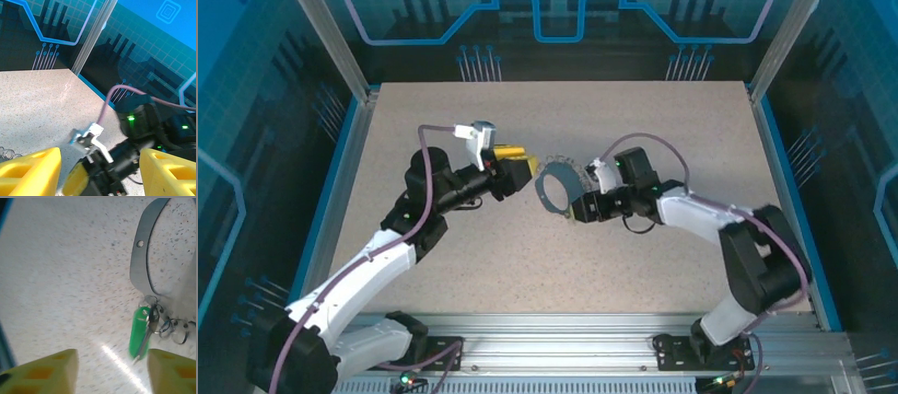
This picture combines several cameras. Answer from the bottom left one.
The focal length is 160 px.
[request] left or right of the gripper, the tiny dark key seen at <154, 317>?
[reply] Right
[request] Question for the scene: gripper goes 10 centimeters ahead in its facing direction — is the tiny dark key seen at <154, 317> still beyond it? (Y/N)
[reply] N
